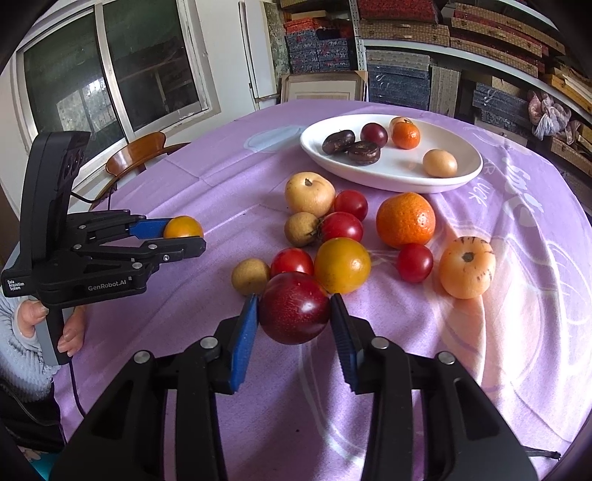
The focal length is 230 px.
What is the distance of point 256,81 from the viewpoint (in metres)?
1.295

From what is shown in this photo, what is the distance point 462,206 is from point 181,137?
1397 millimetres

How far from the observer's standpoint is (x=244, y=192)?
27.1 cm

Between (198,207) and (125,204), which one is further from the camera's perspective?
(125,204)

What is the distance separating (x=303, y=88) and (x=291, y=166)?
4.567 ft

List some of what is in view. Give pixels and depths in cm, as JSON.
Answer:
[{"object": "dark red plum", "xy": [294, 308], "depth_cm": 10.6}]

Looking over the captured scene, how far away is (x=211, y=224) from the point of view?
9.21 inches

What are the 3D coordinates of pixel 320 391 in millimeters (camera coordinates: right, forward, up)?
(15, 107, -82)

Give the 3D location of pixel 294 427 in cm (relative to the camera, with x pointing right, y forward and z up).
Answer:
(0.1, 9.5, -10.1)

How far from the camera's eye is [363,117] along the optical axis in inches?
13.90

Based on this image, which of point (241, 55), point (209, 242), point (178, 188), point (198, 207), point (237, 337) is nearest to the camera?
point (237, 337)

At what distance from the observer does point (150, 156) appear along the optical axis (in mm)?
872

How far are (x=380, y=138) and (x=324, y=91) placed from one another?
1.277 metres

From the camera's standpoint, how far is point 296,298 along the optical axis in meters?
0.108

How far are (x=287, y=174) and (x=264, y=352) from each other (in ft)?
0.728

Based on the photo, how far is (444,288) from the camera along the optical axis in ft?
0.454

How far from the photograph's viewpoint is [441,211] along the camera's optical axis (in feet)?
0.601

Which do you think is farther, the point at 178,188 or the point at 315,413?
the point at 178,188
